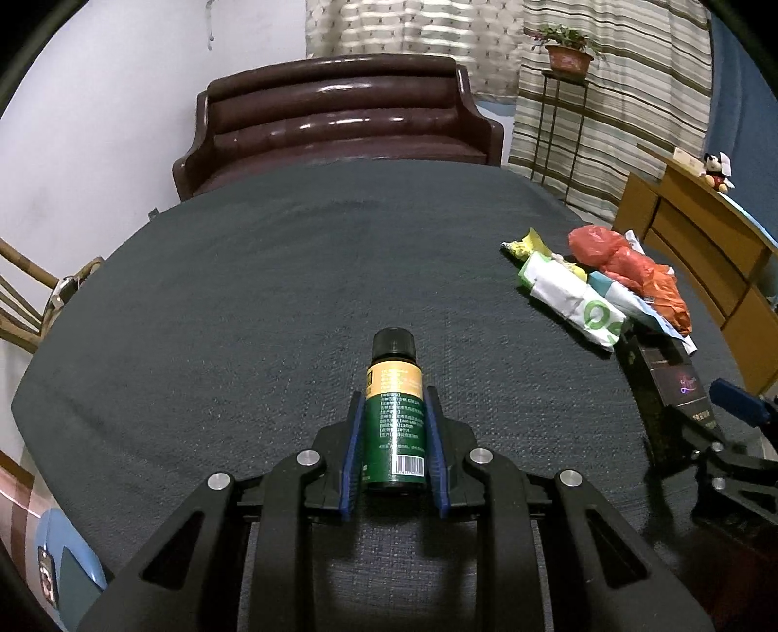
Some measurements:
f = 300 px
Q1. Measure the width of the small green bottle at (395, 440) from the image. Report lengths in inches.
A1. 0.9 inches.

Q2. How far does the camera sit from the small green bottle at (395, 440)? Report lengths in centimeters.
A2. 9.5 centimeters.

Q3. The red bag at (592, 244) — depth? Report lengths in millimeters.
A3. 195 millimeters.

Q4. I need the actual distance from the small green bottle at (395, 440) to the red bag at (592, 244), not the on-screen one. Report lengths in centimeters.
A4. 21.5 centimeters.

